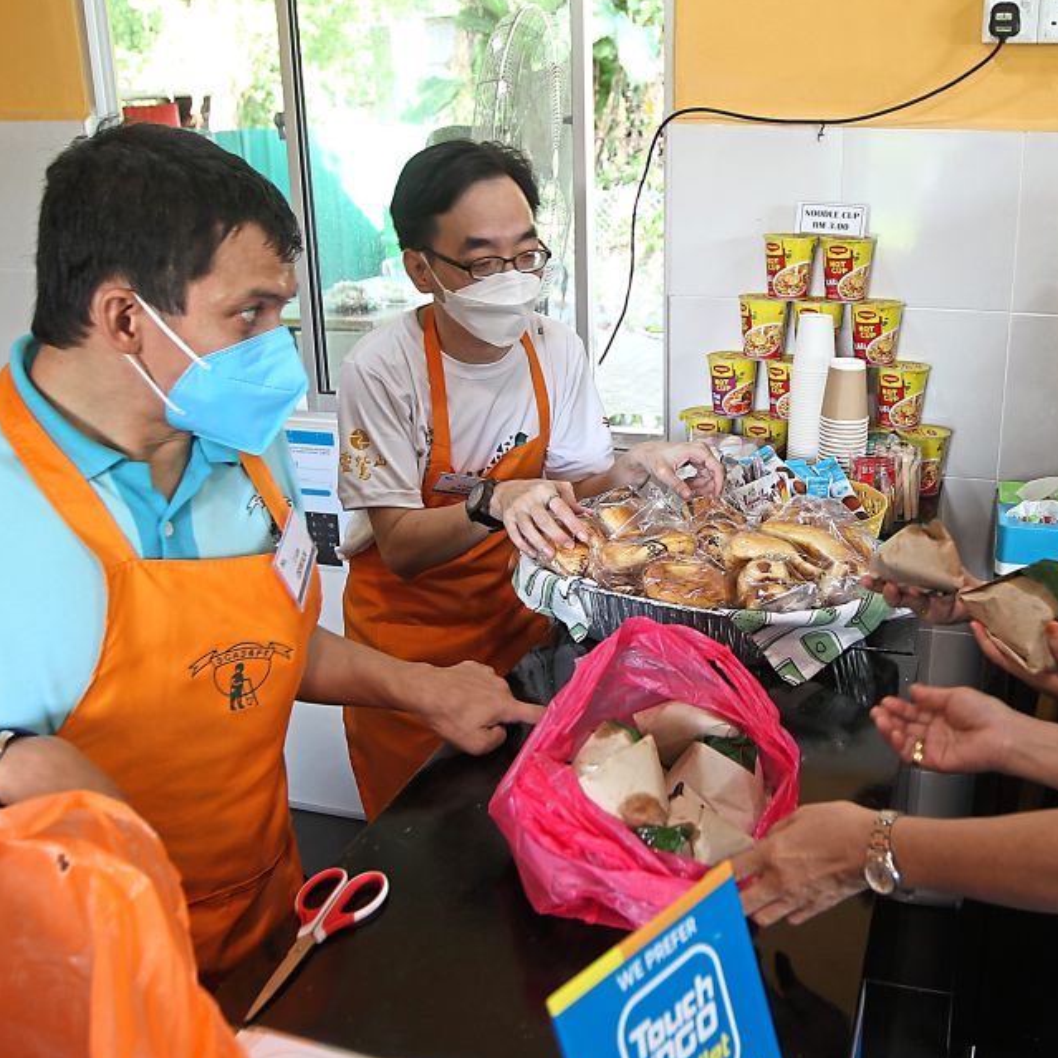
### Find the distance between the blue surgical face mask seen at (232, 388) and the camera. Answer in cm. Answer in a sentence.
From the lens, the blue surgical face mask seen at (232, 388) is about 112.9 centimetres away.

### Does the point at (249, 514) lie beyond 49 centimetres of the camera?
Yep.

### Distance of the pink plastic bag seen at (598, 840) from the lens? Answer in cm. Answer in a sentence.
From the viewpoint of this photo, the pink plastic bag seen at (598, 840) is 99.6 centimetres away.

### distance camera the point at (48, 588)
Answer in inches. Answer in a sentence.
Seen from the camera, the point at (48, 588) lies at a depth of 41.4 inches.

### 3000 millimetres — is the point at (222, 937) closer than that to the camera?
Yep.

